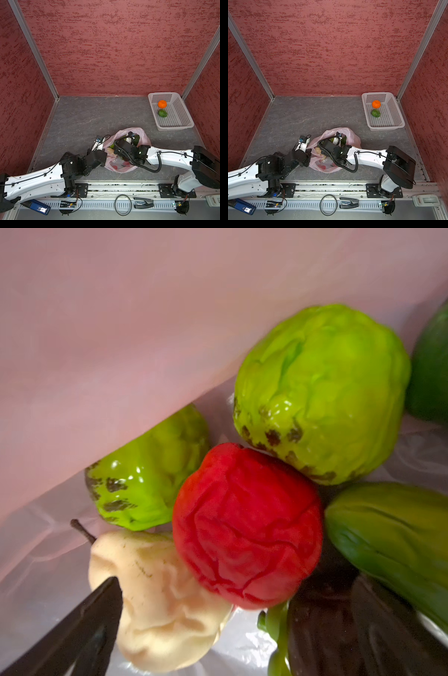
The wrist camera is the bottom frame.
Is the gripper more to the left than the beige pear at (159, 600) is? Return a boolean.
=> False
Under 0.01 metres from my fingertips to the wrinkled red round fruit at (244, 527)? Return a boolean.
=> False
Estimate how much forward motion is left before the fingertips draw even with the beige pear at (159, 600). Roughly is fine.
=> 2 centimetres.
